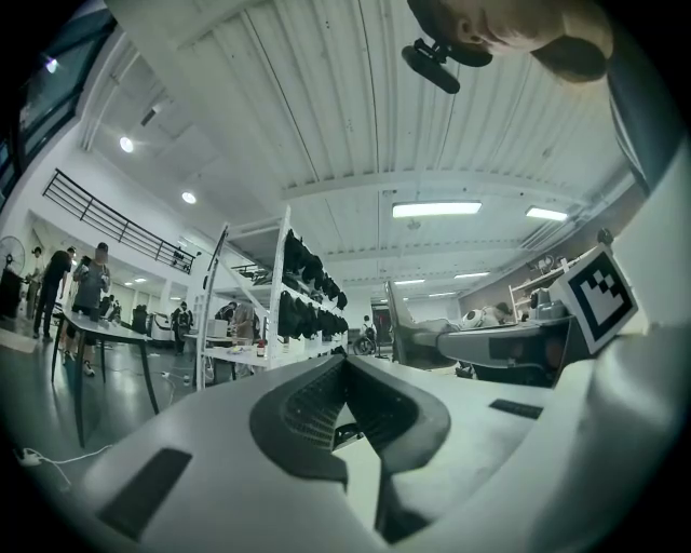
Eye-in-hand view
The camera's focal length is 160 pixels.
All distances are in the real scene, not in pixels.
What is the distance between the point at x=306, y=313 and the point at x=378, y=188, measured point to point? 162cm.
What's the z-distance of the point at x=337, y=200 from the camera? 223cm.
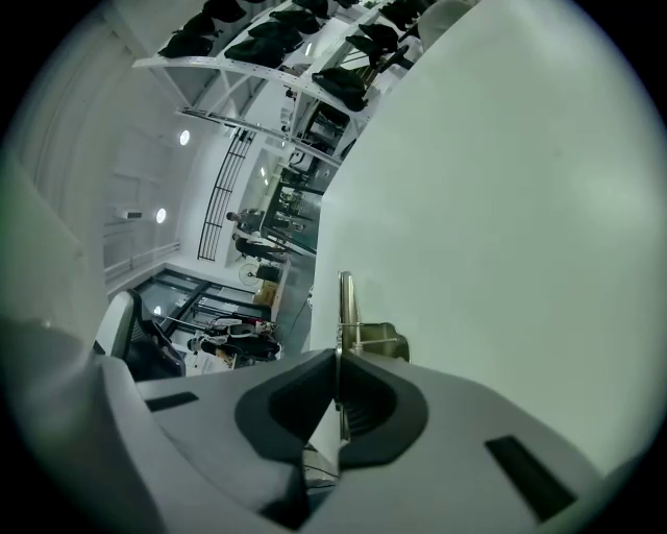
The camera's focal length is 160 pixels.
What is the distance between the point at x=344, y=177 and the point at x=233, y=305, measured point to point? 555cm.
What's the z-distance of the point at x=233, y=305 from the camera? 458cm.
